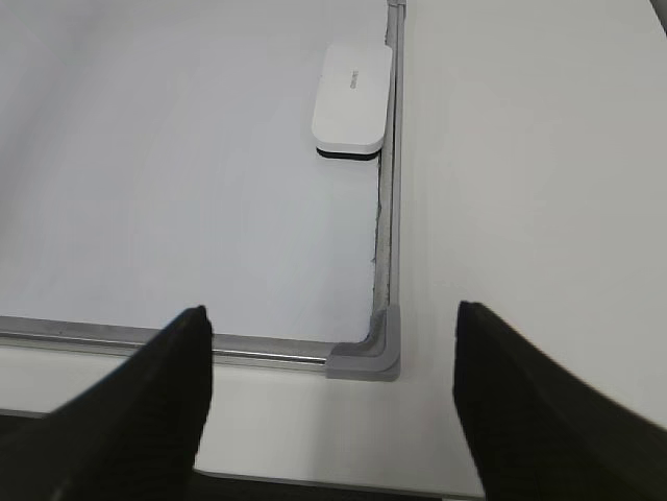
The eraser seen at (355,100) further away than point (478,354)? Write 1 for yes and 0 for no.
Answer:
1
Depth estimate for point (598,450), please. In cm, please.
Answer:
6.6
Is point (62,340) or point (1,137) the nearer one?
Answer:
point (62,340)
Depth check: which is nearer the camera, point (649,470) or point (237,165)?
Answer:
point (649,470)
